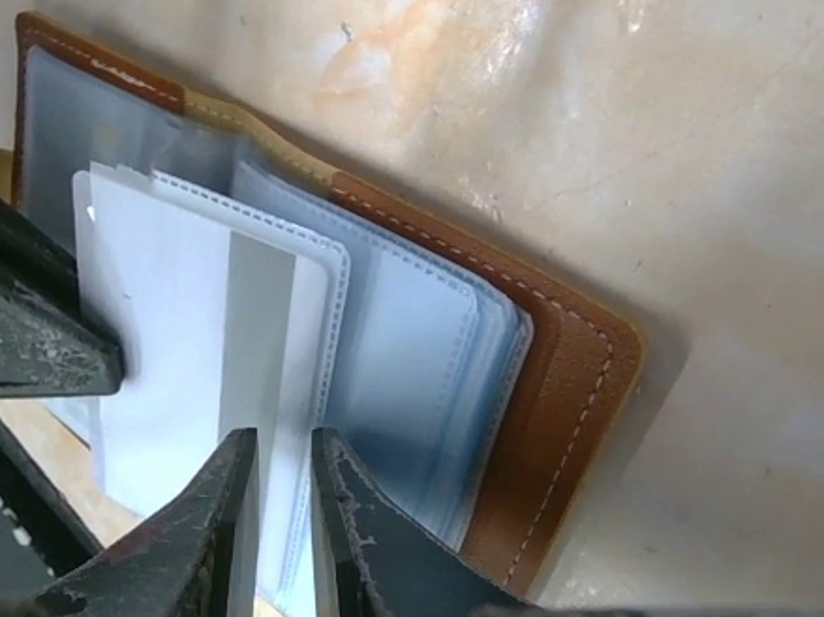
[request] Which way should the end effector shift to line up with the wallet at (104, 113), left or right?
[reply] Hmm, left.
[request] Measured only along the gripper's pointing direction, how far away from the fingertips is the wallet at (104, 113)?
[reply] 0.064 m or so.
